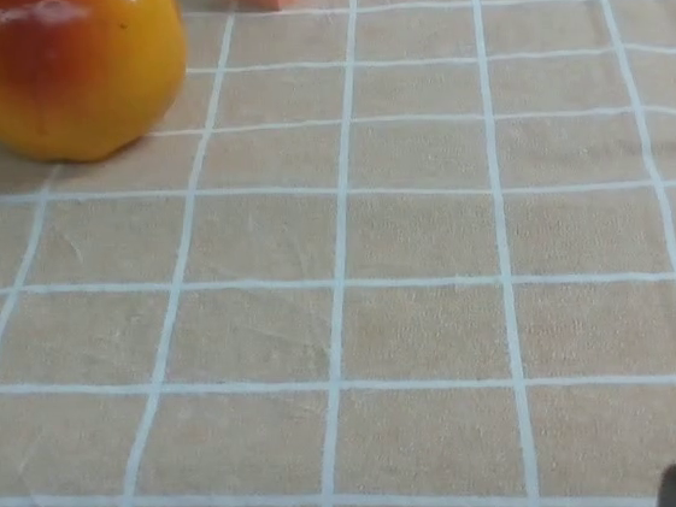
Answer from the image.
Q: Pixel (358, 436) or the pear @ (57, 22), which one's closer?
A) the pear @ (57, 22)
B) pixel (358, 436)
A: B)
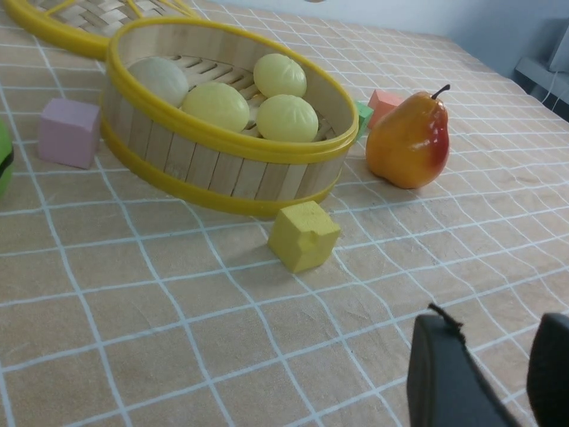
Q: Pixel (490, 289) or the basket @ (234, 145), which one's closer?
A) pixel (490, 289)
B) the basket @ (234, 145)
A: B)
